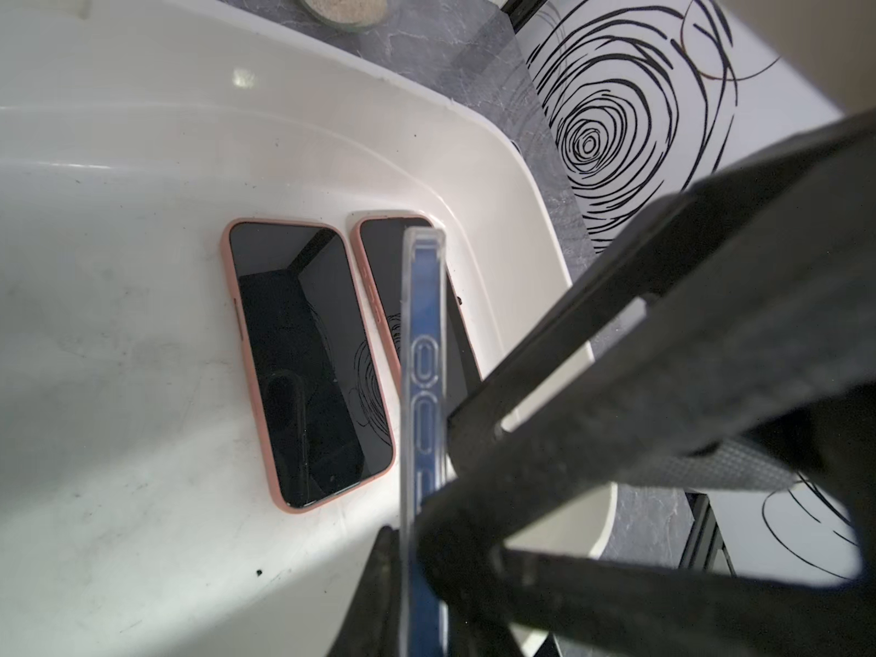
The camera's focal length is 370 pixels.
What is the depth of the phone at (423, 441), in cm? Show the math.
Physical size: about 1.0 cm
Opposite edges: (400, 441), (444, 441)
Size in the image = 444 - 400 = 44 px
Depth = focal length * physical size / size in the image = 370 * 1.0 / 44 = 8.4 cm
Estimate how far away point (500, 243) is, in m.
0.296
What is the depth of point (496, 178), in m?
0.282
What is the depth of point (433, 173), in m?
0.284
